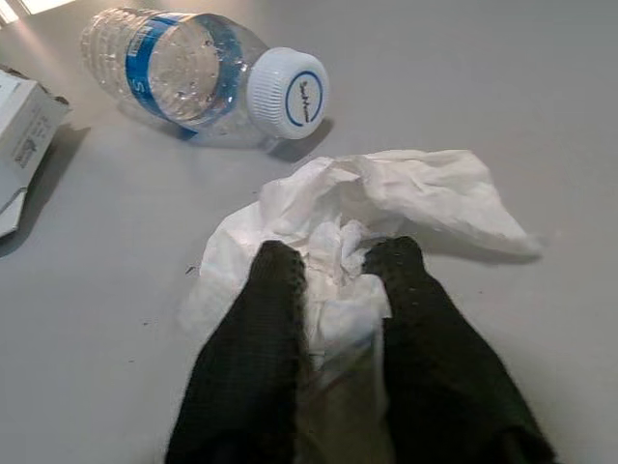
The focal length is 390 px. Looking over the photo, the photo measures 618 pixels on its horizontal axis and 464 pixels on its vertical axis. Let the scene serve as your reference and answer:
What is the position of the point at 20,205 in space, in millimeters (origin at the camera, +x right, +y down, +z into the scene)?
(-128, -10, 173)

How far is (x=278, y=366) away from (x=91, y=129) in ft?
0.796

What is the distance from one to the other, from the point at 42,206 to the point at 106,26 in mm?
98

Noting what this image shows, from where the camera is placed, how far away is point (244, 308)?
0.070 meters

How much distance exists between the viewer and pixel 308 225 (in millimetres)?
114

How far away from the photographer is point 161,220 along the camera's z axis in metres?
0.171

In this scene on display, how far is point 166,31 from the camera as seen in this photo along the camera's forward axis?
173 millimetres

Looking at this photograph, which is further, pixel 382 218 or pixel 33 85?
pixel 33 85

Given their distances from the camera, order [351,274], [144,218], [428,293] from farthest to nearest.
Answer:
[144,218]
[351,274]
[428,293]

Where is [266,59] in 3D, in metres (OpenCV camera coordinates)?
(-0.015, -0.064, 0.148)

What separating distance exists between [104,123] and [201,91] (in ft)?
0.345

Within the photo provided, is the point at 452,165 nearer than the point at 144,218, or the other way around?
the point at 452,165

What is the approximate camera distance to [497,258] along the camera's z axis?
0.112 m

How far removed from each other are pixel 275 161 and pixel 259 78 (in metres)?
0.044

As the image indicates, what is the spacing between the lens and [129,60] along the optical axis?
18.3 centimetres

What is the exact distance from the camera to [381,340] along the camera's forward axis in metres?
0.075

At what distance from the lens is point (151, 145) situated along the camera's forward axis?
218 mm

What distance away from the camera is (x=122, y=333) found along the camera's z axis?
13.2 cm

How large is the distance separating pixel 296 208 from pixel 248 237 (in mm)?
17

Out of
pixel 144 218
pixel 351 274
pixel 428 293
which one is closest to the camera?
pixel 428 293

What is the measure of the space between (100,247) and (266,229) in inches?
3.72

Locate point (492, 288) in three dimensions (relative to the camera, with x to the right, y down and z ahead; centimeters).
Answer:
(5.2, 1.7, 10.7)

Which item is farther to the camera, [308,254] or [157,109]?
[157,109]
